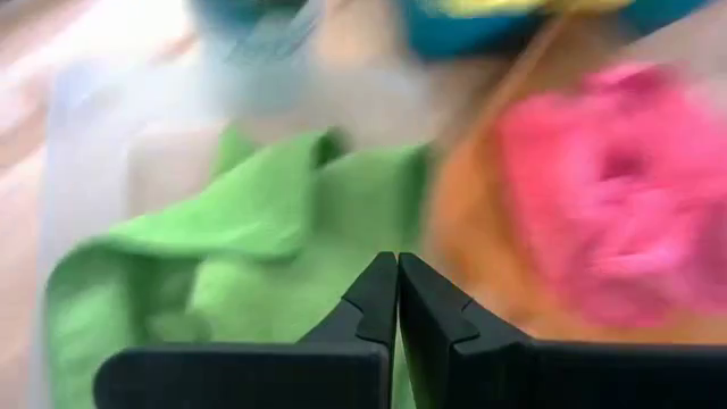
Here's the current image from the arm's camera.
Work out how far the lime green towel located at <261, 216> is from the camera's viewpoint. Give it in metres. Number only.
0.159
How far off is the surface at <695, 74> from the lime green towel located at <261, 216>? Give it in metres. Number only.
0.421
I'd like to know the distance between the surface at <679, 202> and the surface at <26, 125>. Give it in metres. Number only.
0.404
